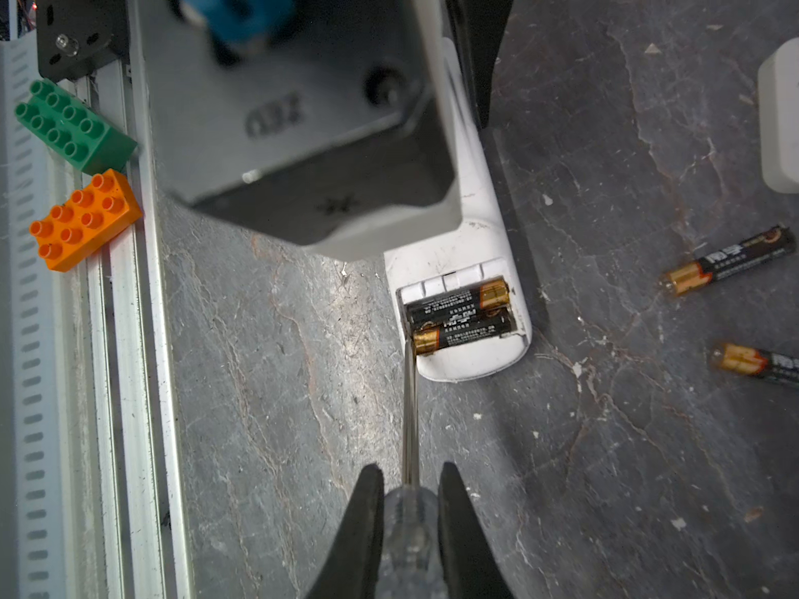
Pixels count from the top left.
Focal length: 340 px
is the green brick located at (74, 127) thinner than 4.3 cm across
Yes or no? yes
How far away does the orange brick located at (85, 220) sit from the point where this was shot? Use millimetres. 211 mm
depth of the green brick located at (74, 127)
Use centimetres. 21.3 cm
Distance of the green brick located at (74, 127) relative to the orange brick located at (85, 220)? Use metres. 0.055 m
